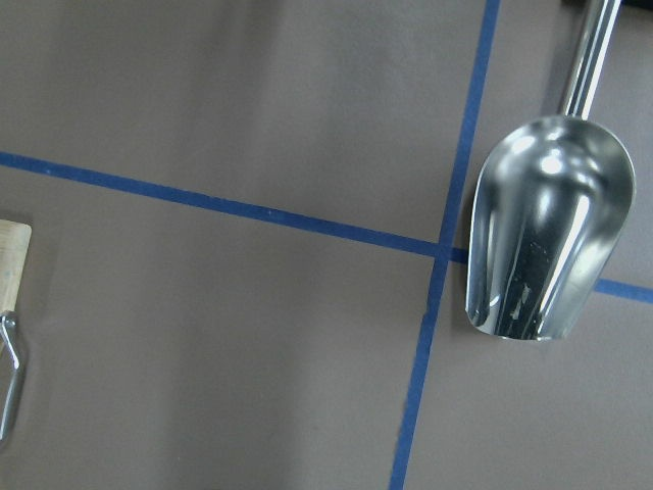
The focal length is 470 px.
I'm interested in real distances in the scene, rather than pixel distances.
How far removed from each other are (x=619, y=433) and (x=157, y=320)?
0.333 metres

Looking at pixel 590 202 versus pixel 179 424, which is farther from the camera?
pixel 179 424

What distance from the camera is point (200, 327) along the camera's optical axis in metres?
0.332

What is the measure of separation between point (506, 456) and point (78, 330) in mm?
312

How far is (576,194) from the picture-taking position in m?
0.301

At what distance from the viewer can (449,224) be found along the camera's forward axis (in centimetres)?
33.4

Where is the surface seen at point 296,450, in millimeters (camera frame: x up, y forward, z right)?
(-144, 328, -22)

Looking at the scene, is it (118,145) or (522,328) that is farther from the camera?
(118,145)

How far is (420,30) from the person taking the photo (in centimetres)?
34.1

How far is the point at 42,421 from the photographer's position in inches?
12.98

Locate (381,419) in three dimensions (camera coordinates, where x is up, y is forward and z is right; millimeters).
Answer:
(-122, 328, 37)

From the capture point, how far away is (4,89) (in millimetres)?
341

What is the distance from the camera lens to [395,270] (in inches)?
13.10

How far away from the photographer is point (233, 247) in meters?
0.334

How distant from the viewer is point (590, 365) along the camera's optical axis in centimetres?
32.9

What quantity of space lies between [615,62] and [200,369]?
1.204 ft

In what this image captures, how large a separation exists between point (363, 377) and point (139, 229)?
0.623ft

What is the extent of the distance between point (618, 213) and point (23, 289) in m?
0.404

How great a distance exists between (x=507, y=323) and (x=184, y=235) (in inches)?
9.09

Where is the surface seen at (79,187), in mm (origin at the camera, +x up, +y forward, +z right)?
(40, 337, -178)

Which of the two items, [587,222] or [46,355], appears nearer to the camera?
[587,222]
